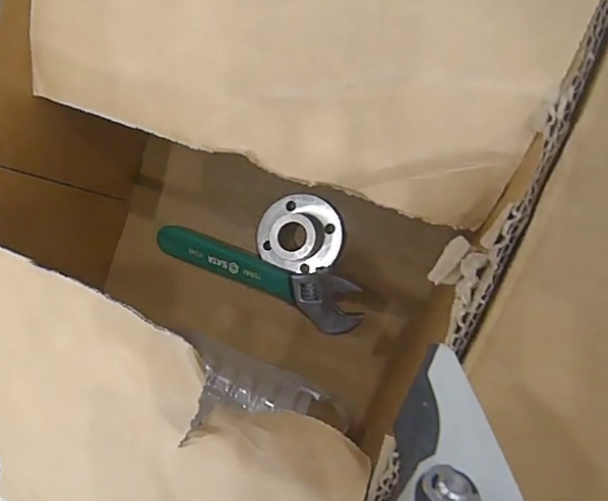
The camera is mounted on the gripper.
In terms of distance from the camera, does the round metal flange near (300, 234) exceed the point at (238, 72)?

yep

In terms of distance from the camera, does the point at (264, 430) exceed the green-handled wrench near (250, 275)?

nope

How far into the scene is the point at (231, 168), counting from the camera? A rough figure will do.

35 centimeters

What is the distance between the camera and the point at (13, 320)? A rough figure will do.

20 centimeters

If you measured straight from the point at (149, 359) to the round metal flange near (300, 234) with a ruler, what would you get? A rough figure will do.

17 centimeters

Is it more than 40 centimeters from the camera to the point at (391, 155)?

nope

